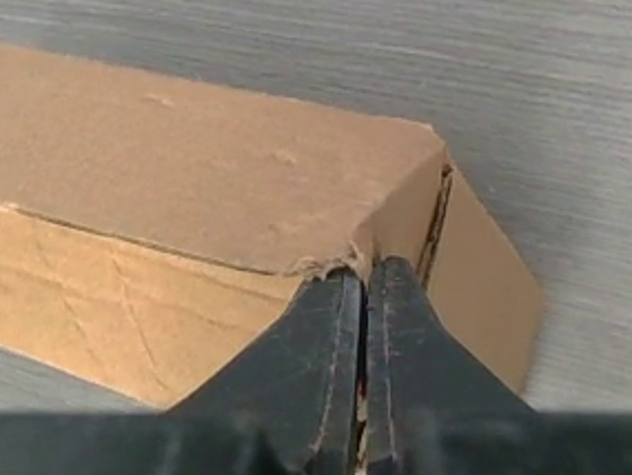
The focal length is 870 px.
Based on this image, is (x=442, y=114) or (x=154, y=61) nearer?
(x=442, y=114)

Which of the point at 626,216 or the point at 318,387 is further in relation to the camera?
the point at 626,216

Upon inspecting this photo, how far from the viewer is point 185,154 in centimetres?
17.7

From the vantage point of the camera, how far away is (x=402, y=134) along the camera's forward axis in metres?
0.175

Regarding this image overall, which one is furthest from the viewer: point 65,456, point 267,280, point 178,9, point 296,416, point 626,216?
point 178,9

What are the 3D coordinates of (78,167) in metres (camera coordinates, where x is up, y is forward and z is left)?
(0.014, 0.179, 0.048)

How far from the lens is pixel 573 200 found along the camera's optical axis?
1.085 feet

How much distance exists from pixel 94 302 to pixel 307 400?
0.098 m

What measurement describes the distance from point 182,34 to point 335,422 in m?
0.348

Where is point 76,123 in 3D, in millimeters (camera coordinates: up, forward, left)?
(25, 191, 52)

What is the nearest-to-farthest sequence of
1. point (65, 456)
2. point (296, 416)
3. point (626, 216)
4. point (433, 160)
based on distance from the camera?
point (65, 456), point (296, 416), point (433, 160), point (626, 216)

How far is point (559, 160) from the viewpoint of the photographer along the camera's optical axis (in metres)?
0.334

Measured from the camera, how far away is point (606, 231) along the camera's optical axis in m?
0.325

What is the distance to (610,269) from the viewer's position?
32.3 centimetres

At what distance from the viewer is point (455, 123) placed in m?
0.351

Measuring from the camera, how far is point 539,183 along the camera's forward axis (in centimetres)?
33.6

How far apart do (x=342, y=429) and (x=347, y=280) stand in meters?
0.049

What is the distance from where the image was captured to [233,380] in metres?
0.092

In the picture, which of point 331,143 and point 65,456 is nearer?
point 65,456

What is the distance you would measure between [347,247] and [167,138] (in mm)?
57

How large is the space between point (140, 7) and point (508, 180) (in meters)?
0.197

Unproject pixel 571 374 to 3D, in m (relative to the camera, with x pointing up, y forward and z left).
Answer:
(-0.051, 0.326, -0.096)
